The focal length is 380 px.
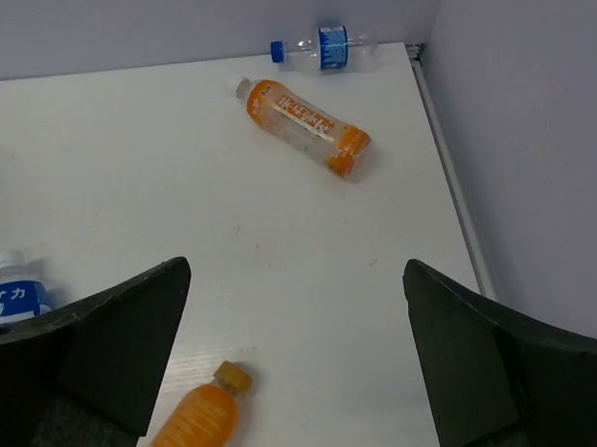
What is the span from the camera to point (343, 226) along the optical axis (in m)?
0.49

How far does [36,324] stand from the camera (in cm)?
8.4

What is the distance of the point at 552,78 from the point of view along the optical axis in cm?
35.1

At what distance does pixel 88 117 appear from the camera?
1.864 ft

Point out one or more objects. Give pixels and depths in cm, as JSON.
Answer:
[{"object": "tiny blue-capped bottle", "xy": [325, 46], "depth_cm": 54.2}]

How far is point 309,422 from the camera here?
0.41m

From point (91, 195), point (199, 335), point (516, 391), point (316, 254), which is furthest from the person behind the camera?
point (91, 195)

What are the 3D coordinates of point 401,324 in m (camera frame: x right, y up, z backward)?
(0.122, -0.120, -0.445)

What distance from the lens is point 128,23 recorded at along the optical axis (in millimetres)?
533

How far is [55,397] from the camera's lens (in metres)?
0.08

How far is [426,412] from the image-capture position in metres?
0.41

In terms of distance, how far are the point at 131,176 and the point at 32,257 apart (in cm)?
16.0

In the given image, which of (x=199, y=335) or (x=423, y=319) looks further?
(x=199, y=335)

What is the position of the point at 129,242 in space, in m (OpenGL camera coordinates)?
(-0.218, -0.025, -0.491)

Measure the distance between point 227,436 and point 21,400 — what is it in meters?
0.35

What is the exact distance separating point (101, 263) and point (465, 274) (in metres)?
0.46

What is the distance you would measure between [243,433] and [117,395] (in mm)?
357
